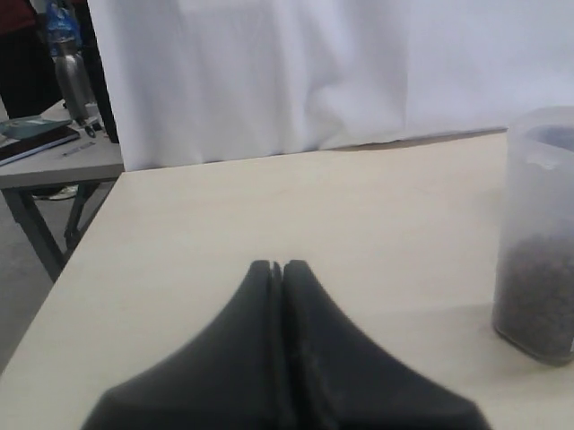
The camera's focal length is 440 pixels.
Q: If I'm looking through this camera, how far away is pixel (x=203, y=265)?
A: Its depth is about 45.1 centimetres.
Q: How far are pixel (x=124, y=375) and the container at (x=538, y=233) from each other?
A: Around 30.4 centimetres.
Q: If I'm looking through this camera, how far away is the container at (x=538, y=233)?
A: The camera is 25.8 centimetres from the container at (x=538, y=233).
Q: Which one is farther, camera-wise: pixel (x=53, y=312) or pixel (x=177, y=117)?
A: Pixel (x=177, y=117) is the more distant one.
